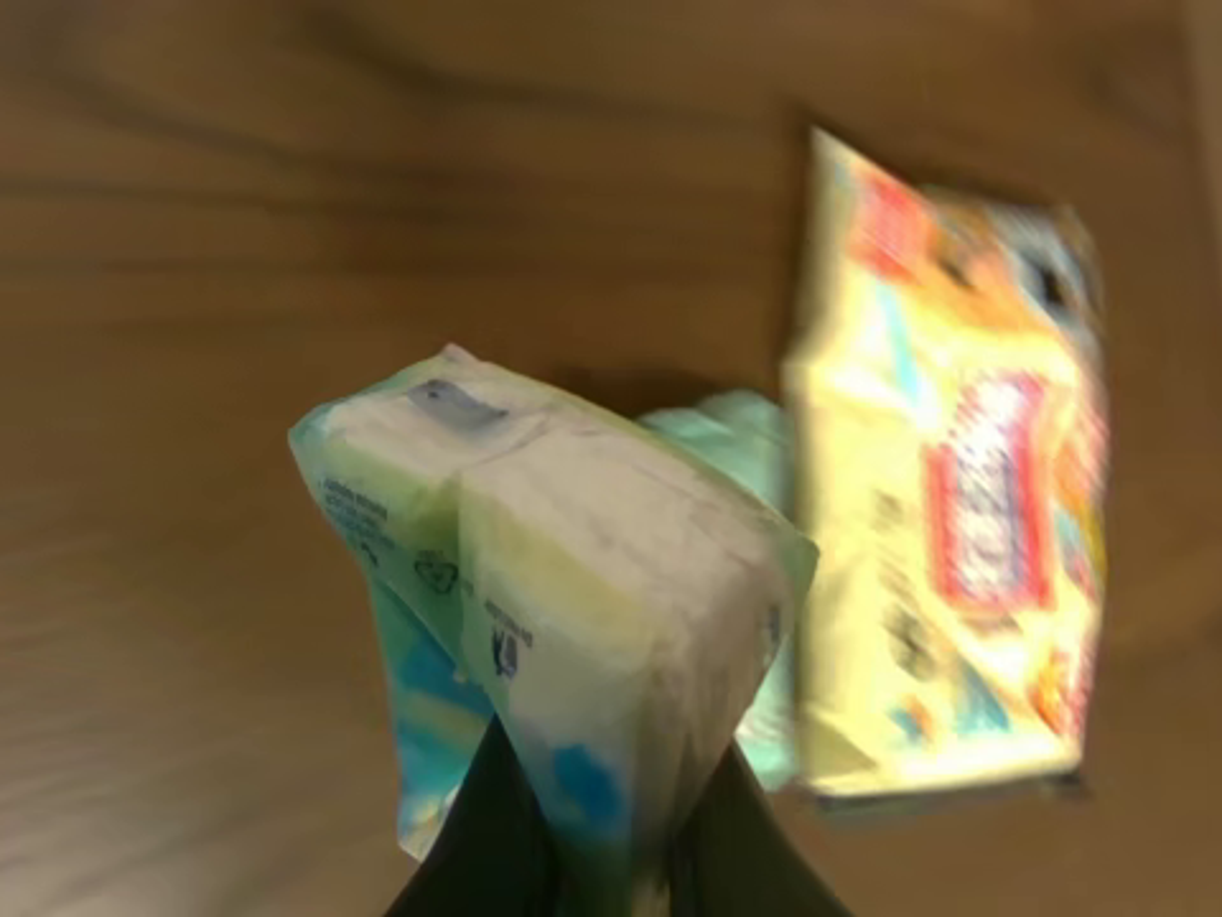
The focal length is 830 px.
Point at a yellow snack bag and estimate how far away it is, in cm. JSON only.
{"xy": [943, 365], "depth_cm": 26.0}
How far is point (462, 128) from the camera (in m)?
0.251
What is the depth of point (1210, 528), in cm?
37.5
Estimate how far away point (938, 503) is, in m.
0.259
